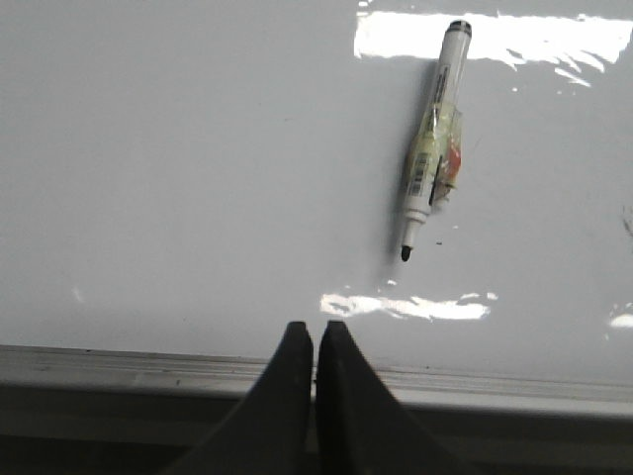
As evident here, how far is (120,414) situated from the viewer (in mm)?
237

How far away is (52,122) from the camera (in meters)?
0.270

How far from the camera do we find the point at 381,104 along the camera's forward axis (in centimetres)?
28.6

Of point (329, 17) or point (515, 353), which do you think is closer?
point (515, 353)

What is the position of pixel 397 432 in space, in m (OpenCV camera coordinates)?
(0.012, 0.031, 0.071)

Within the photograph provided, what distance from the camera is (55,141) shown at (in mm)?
268

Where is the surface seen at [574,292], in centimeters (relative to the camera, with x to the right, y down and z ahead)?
(14.4, 4.2, 27.6)

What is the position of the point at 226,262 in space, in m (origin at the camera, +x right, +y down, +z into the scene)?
(-0.049, 0.024, 0.263)

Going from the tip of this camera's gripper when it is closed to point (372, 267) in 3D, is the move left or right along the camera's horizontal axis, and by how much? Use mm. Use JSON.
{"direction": "right", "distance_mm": 31}

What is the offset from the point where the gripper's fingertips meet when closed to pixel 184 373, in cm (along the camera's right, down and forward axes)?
(-6.6, 4.5, 12.9)

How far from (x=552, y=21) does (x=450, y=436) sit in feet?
0.837

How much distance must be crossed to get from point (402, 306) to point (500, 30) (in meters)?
0.180

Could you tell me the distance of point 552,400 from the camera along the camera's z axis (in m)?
0.263

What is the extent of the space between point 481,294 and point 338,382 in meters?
0.207

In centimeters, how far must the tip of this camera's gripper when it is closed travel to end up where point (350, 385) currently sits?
3.3

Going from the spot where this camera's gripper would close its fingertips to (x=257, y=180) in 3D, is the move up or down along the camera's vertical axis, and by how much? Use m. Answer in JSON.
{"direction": "up", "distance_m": 0.054}

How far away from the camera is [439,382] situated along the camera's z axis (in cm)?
26.1

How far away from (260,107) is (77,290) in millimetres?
138

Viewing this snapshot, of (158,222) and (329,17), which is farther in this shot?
(329,17)

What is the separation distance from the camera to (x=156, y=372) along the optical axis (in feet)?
0.802

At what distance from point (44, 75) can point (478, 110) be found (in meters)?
0.249

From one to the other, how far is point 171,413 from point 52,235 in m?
0.111

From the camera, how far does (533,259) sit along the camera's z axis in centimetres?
27.7

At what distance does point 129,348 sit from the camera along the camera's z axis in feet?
0.823
